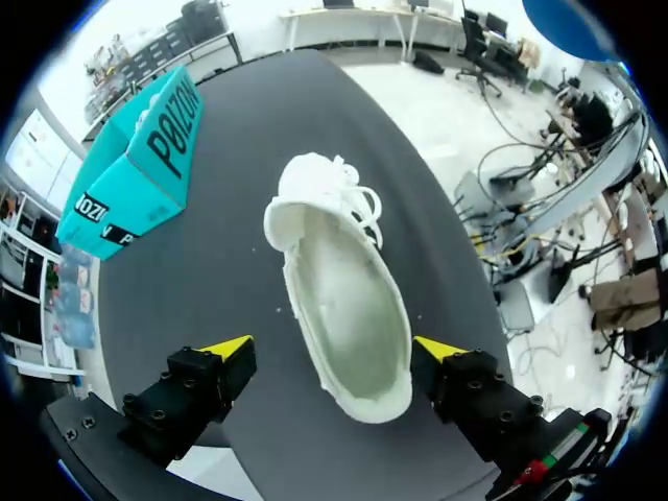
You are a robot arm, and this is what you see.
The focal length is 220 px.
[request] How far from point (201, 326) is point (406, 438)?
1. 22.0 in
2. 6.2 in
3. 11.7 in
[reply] 3
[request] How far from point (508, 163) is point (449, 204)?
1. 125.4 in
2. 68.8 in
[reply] 2
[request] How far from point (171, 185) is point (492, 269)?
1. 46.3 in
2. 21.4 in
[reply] 1
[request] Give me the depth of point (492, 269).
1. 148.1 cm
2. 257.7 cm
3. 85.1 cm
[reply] 3
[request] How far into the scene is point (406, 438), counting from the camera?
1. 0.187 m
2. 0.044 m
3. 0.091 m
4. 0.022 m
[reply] 1
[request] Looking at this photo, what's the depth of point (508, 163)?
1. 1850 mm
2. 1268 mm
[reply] 2
